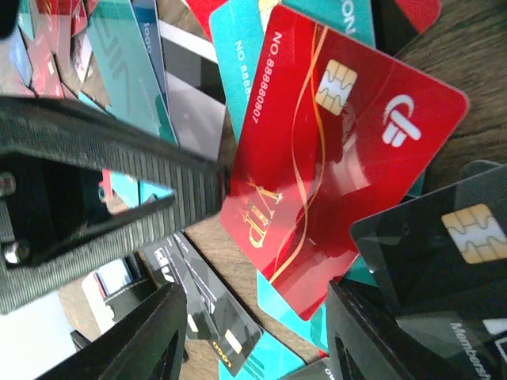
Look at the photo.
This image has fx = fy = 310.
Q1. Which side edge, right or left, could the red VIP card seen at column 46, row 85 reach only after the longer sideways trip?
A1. right

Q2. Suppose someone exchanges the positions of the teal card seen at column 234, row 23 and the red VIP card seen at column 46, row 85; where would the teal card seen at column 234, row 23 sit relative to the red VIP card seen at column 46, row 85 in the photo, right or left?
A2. left

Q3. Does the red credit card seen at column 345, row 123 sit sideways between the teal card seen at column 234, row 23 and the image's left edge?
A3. no

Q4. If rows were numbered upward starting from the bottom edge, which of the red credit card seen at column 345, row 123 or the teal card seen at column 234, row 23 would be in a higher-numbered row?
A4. the teal card

